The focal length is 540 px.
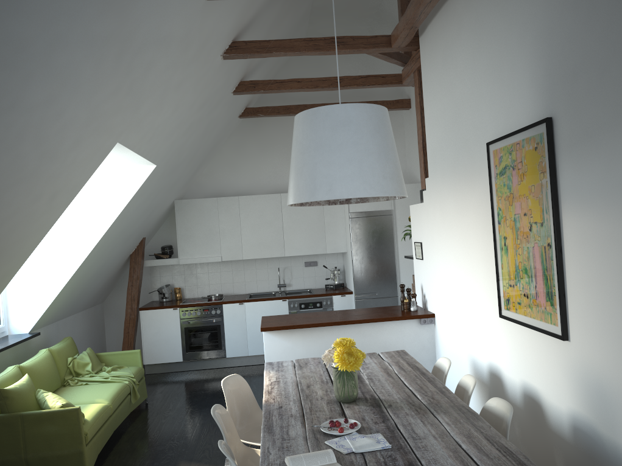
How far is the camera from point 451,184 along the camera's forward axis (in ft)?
14.8

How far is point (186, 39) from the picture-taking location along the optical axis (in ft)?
13.2

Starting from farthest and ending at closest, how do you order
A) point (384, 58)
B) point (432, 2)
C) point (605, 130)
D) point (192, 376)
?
point (192, 376)
point (384, 58)
point (432, 2)
point (605, 130)

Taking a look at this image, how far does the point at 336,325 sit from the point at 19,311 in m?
3.23

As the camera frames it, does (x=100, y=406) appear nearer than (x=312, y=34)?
Yes

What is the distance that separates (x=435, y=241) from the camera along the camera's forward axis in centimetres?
504

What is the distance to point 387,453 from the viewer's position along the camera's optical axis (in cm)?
240

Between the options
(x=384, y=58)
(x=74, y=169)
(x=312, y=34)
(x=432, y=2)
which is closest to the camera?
(x=74, y=169)

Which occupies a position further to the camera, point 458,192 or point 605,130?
point 458,192

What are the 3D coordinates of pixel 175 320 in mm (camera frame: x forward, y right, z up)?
(7325, -1841, -1185)

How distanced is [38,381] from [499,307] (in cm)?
392

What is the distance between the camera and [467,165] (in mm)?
4102

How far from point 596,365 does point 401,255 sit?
496 cm

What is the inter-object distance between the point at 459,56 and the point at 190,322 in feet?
16.2

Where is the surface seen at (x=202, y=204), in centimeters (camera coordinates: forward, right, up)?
(764, -153, 41)

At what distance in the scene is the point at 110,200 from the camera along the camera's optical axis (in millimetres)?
5580

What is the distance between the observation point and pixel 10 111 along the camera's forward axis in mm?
2636

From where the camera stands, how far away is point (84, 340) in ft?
23.4

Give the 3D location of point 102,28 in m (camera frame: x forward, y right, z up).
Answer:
(2.88, -1.11, 1.09)

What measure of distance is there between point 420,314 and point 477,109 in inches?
86.2

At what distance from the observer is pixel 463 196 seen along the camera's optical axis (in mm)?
4223

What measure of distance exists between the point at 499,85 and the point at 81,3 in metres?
2.47

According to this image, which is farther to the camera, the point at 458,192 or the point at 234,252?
the point at 234,252
